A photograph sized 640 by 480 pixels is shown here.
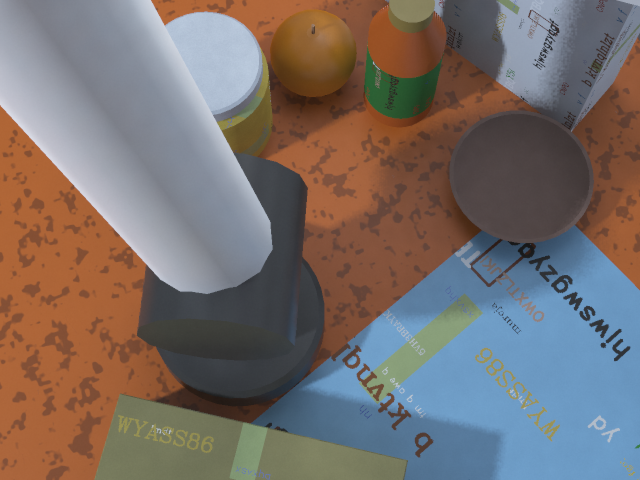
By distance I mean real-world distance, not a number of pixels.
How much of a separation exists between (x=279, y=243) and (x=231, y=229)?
0.080 metres

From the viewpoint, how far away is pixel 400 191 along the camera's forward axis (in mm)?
816

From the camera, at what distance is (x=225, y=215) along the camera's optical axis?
530mm

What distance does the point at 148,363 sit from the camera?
77.2 centimetres

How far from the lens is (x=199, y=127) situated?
468 millimetres

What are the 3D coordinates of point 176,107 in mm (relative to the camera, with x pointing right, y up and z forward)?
(-58, 53, 441)

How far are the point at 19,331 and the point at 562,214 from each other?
1.310ft

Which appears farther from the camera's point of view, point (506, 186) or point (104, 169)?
point (506, 186)

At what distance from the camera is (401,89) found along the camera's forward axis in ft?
2.548

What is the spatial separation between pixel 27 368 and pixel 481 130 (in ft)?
1.214

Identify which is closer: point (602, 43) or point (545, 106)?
point (602, 43)

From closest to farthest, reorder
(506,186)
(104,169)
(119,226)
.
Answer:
(104,169) < (119,226) < (506,186)

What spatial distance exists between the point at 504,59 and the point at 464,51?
1.67 inches

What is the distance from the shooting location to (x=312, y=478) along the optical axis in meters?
0.688

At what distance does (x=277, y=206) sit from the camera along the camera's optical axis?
62.5cm

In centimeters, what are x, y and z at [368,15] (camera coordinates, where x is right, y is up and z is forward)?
(3.8, 17.7, 86.7)

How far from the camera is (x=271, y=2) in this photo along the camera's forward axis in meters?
0.871
